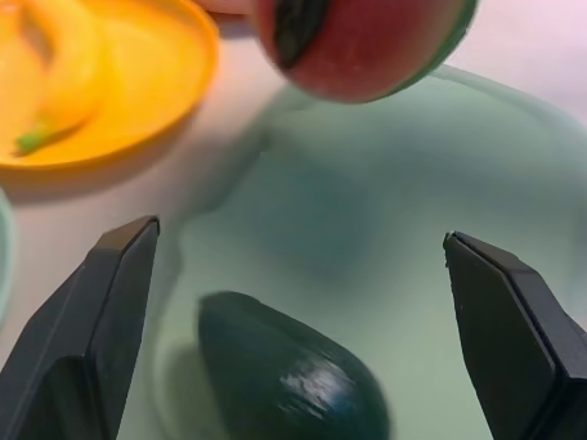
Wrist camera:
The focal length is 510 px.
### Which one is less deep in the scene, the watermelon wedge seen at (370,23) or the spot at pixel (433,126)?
watermelon wedge seen at (370,23)

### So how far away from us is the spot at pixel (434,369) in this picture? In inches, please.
9.4

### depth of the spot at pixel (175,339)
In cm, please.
24.5

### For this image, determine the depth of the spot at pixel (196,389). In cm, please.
23.0

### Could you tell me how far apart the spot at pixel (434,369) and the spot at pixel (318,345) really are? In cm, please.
8.4

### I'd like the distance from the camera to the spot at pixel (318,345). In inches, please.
7.1

